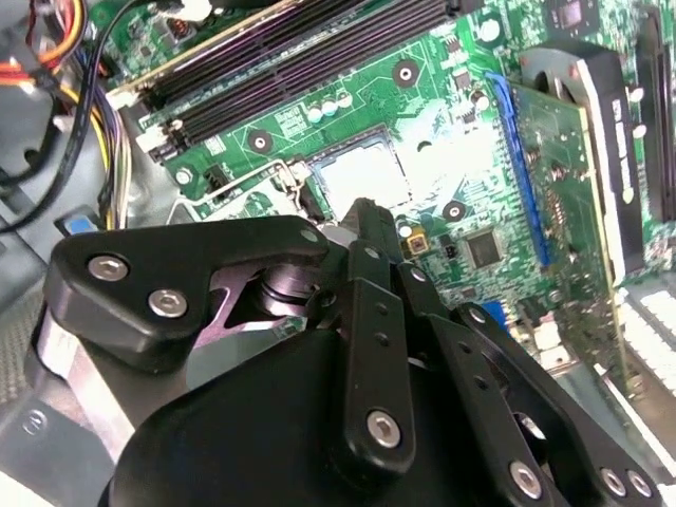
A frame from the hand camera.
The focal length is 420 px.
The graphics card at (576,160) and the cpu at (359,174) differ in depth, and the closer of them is the graphics card.
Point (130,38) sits 18.1cm from the camera.
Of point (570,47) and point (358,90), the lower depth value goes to point (570,47).
